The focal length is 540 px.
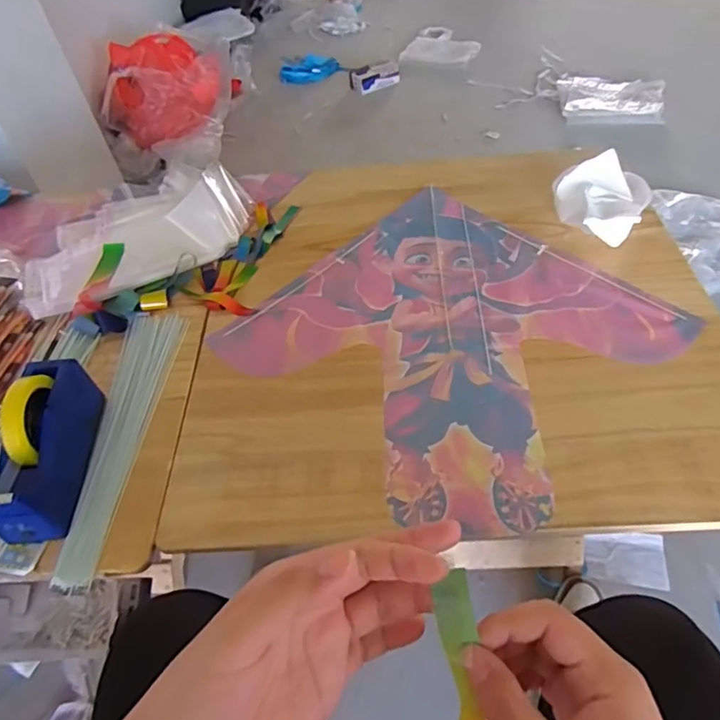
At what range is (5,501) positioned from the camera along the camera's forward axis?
0.577 metres

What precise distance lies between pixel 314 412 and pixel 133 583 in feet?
0.956

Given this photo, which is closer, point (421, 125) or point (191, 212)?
point (191, 212)

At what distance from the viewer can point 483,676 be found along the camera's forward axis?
279 millimetres

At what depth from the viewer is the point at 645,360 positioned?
0.734 m

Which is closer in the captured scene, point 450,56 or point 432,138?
point 432,138

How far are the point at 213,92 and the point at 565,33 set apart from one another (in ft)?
5.245

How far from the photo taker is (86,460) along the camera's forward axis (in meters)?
0.688

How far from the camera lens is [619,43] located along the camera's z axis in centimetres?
220.4

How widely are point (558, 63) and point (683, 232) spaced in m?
1.086

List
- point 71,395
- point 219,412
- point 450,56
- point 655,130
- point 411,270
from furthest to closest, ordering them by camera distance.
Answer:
point 450,56
point 655,130
point 411,270
point 219,412
point 71,395

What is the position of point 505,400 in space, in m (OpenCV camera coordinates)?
(0.191, 0.049, 0.709)

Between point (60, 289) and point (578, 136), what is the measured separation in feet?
5.755

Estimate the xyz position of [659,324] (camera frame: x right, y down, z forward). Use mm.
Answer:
(428, -53, 763)

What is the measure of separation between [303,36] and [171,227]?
6.831 feet

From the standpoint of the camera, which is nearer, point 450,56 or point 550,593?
point 550,593

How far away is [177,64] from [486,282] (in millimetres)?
1571

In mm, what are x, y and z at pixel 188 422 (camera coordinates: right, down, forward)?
(-232, 82, 733)

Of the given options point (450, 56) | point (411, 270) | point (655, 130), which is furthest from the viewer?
point (450, 56)

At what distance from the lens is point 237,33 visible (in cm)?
242.7

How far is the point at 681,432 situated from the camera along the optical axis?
660mm

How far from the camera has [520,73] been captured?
2099 mm

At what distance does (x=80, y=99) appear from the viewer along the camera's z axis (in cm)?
157.8
